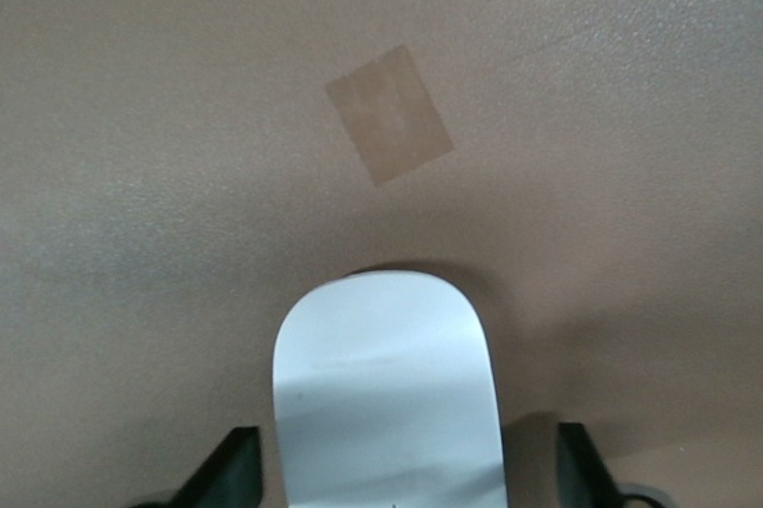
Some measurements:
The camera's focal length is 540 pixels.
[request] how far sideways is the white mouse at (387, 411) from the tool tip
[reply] Left: 0.005 m
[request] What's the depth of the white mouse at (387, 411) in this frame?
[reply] 0.139 m
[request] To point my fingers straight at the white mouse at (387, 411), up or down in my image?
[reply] Up
